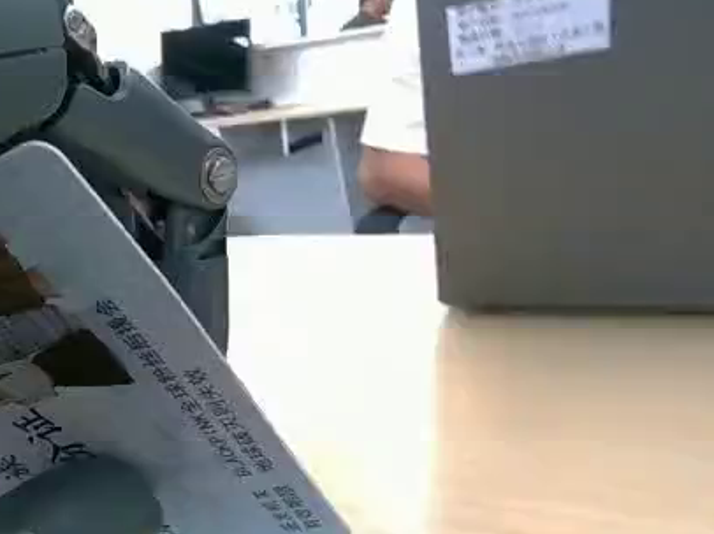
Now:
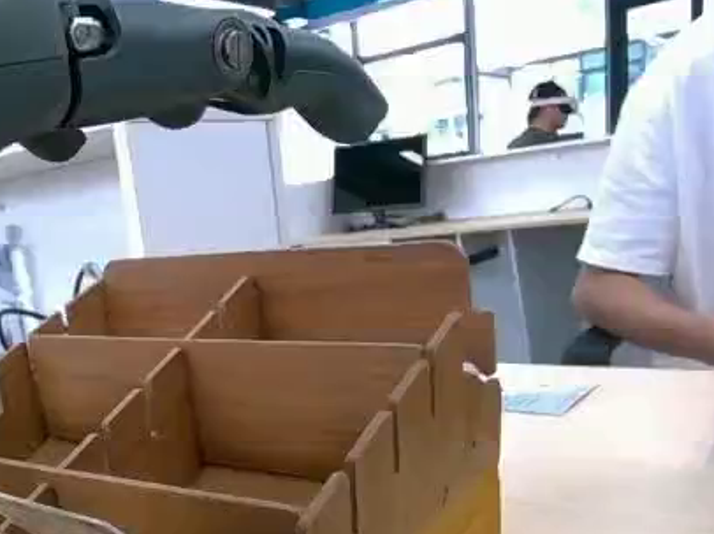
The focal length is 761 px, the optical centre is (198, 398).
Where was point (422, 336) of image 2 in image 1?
hidden
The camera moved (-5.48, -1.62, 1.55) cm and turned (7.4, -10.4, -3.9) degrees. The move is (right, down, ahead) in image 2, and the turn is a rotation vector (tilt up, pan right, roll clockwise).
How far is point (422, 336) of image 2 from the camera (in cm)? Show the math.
In image 1: hidden, so can't triangulate
Depth ≈ 28.1 cm
